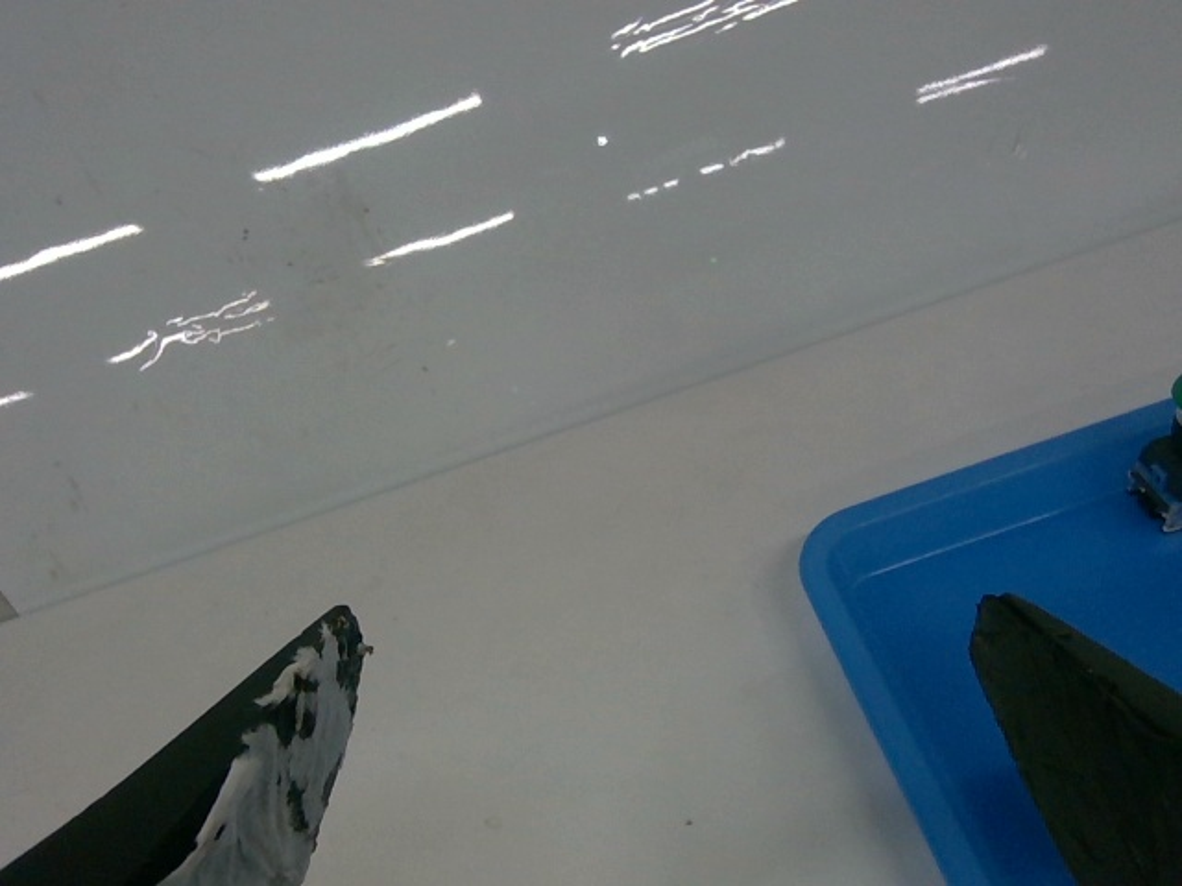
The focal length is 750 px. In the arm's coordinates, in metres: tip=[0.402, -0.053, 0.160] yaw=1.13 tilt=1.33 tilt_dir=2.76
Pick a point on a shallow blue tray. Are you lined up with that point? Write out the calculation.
Shallow blue tray: pixel (1040, 525)
Spot straight below the gripper: below the picture
Gap right in the picture ≈ 0.148 m
Gap up in the picture ≈ 0.180 m
Picture right, in the arm's axes = (cos(yaw), sin(yaw)) = (cos(1.13), sin(1.13)) = (0.427, 0.904)
Picture up, in the arm's axes = (-sin(yaw), cos(yaw)) = (-0.904, 0.427)
Move = gap right · picture right + gap up · picture up = 0.148 · (0.427, 0.904) + 0.180 · (-0.904, 0.427) = (-0.100, 0.211) m
New position = tip + move = (0.402, -0.053) + (-0.100, 0.211) = (0.302, 0.158) m
Length of the move = √((-0.100)² + 0.211²) = 0.233 m
Lined up (within 0.02 m)? 0.233 ≥ 0.02, so no
